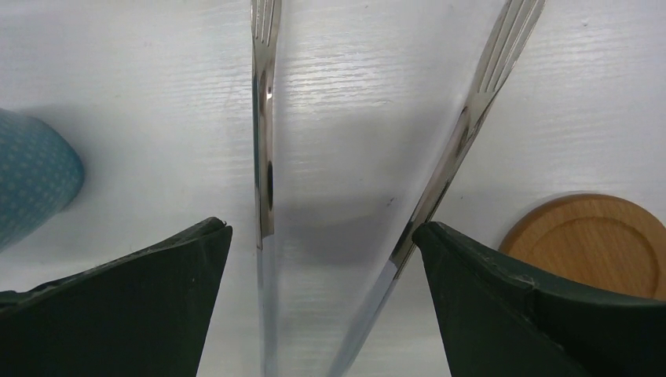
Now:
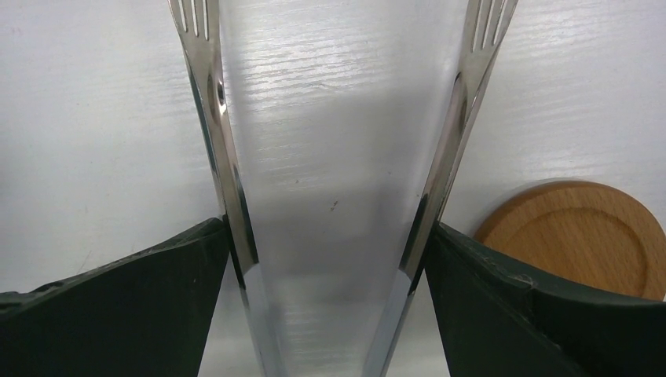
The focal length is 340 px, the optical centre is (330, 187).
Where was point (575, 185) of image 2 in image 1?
[598, 198]
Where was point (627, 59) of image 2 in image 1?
[648, 94]
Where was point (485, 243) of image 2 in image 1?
[517, 242]
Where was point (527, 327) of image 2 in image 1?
on the gripper
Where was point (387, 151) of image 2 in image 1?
[438, 160]
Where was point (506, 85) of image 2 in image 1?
[542, 110]
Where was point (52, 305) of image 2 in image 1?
on the gripper
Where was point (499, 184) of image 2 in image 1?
[531, 192]
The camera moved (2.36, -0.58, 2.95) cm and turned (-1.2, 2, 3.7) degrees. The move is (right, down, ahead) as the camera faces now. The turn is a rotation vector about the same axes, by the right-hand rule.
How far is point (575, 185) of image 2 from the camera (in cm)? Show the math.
Same point in image 1: (598, 198)
Lens distortion: small
With the camera's turn undone = (598, 198) rotated by (1.2, -2, -3.7) degrees = (579, 174)
Parallax in y = 174 - 185 = -11 px
Pixels from centre = 174 - 187 = -13 px
Depth = (focal length × move down - pixels from centre × move ahead) / parallax = (340 × (-0.58) - (-13) × 2.95) / (-11) = (-197.2 - (-38.35)) / (-11) = -158.85 / (-11) = 14.4 cm
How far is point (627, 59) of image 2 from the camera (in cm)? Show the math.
Same point in image 1: (648, 94)
Lens distortion: small
With the camera's turn undone = (648, 94) rotated by (1.2, -2, -3.7) degrees = (622, 70)
Parallax in y = 70 - 59 = 11 px
Pixels from centre = 70 - 187 = -117 px
Depth = (focal length × move down - pixels from centre × move ahead) / parallax = (340 × (-0.58) - (-117) × 2.95) / 11 = (-197.2 - (-345.15)) / 11 = 147.95 / 11 = 13.4 cm
